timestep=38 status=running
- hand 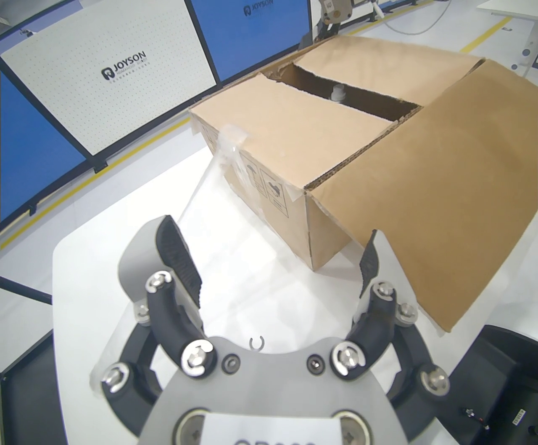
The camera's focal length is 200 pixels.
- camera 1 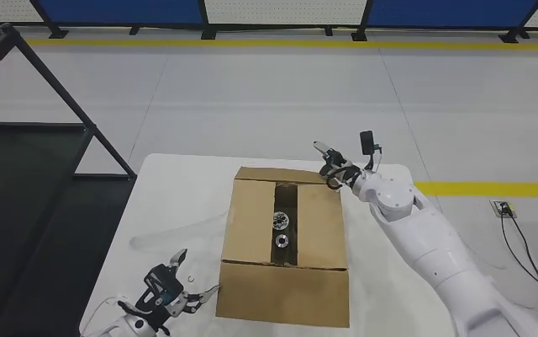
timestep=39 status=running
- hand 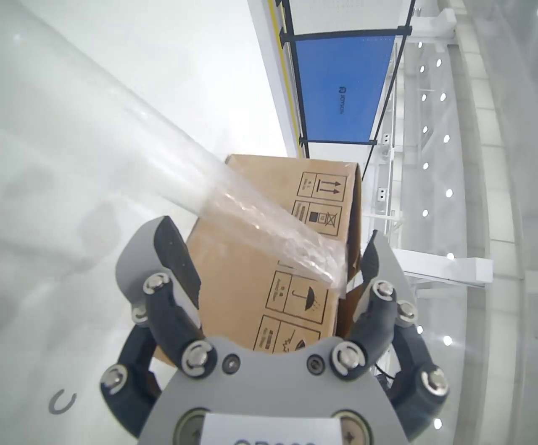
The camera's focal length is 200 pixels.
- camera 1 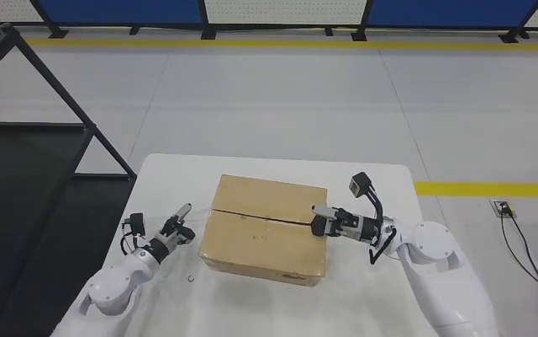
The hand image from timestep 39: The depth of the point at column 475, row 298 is 6.38 meters.
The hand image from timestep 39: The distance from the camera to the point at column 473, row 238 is 6.26 meters.
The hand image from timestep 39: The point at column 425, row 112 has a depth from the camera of 6.73 meters.
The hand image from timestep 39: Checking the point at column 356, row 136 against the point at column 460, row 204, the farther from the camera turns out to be the point at column 460, row 204.
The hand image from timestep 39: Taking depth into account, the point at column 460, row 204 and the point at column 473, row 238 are 1.21 meters apart.
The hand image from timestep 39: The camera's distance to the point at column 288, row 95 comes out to 2.41 meters.
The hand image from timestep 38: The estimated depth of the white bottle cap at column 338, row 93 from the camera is 0.31 meters.
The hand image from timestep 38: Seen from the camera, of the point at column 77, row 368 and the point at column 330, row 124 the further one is the point at column 77, row 368.
